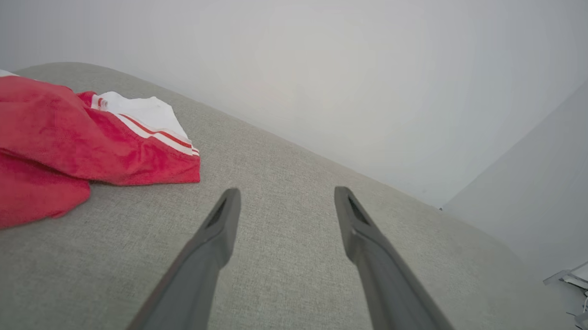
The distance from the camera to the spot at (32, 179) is 15.7 cm.
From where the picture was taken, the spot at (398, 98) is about 55.3 cm away.
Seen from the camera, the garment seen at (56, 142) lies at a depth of 16.5 cm.
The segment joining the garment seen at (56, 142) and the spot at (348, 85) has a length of 49.8 cm.
